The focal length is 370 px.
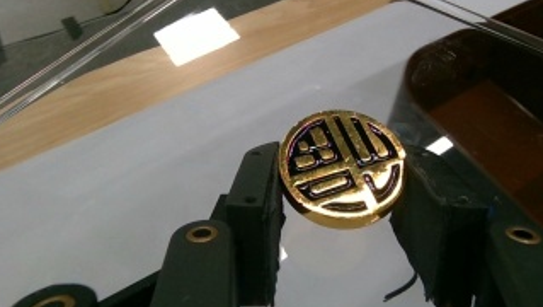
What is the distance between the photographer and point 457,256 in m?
0.071

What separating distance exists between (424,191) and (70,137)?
0.288m

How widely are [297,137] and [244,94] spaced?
0.208 m

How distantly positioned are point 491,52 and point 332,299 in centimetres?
22.2

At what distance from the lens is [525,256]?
58 millimetres

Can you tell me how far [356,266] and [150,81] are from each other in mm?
230

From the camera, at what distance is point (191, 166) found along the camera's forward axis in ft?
0.868

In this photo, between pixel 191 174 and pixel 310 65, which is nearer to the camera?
pixel 191 174

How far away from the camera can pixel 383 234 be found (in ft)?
0.747

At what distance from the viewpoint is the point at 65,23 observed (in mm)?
1452

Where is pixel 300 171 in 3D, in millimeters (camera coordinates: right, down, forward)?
(7, 4, 92)

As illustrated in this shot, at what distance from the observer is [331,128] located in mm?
98

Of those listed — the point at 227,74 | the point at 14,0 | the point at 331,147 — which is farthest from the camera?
the point at 14,0

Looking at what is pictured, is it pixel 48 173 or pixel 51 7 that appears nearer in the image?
pixel 48 173

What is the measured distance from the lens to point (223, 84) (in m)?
0.307

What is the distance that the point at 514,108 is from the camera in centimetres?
27.4

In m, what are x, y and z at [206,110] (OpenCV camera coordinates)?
(-0.049, -0.034, 0.293)

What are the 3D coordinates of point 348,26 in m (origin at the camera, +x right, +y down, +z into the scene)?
(0.073, -0.121, 0.345)

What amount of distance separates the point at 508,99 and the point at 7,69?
1.529 m

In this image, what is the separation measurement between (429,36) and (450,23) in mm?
34

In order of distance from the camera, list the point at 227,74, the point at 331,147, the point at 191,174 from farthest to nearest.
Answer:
1. the point at 227,74
2. the point at 191,174
3. the point at 331,147

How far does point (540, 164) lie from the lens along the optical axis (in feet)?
0.805

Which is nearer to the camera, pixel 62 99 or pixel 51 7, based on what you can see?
pixel 62 99
